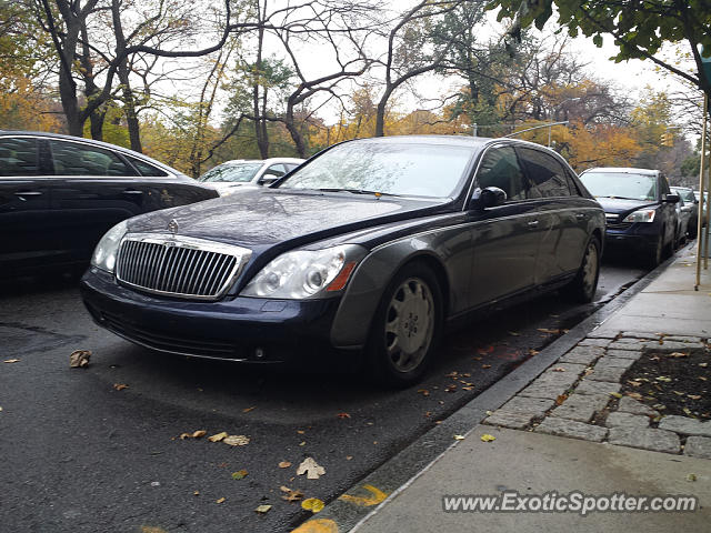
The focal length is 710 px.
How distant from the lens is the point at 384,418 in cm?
376

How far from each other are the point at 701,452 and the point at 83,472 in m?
2.68

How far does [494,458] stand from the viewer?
309 cm

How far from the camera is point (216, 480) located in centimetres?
296

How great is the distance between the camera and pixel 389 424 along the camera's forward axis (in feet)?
12.0

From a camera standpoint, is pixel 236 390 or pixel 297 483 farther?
pixel 236 390

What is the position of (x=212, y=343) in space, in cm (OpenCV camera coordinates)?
(-75, 40, 374)

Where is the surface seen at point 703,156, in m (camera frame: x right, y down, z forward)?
(3.82, -1.21, 7.82)

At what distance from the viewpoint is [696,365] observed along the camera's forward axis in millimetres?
4660

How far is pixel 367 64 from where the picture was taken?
29000mm

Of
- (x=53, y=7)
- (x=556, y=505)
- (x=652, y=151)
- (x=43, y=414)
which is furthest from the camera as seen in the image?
(x=652, y=151)

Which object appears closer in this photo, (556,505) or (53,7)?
(556,505)

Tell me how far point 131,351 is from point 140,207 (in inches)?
107

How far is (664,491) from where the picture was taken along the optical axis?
2770 mm

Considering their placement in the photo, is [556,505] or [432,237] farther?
[432,237]

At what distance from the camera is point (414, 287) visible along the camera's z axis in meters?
4.26

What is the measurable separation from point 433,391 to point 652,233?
7.93 metres

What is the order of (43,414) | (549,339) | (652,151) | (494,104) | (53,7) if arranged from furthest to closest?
(652,151) > (494,104) > (53,7) > (549,339) > (43,414)

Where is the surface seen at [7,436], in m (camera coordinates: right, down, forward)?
(-1.62, 0.79, 3.31)

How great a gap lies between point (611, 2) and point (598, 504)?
3.05 metres

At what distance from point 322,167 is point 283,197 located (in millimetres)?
736

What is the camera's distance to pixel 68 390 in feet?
13.1

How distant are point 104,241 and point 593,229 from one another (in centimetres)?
488
